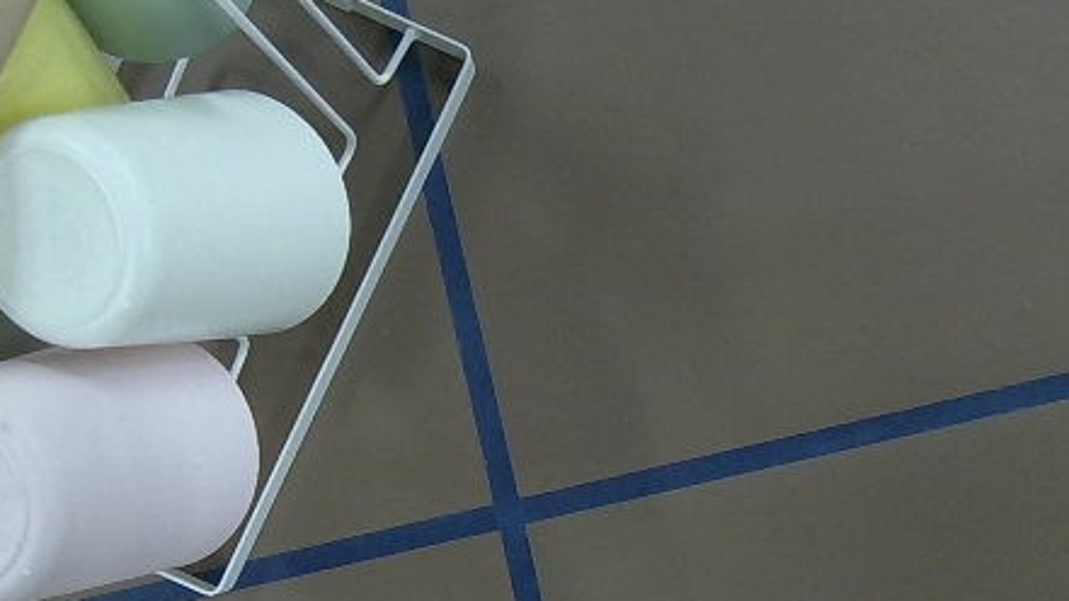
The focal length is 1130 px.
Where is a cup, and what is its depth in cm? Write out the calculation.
Pixel: (185, 216)
Endpoints: (146, 102), (170, 340)
Apparent span = √((170 - 146)² + (340 - 102)²) = 239 px
True span ≈ 6.3 cm
Depth = focal length · true span / apparent span = 1130 · 6.3 / 239 = 29.8 cm
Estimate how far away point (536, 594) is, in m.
0.425
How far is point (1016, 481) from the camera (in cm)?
42.0
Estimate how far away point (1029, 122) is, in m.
0.428
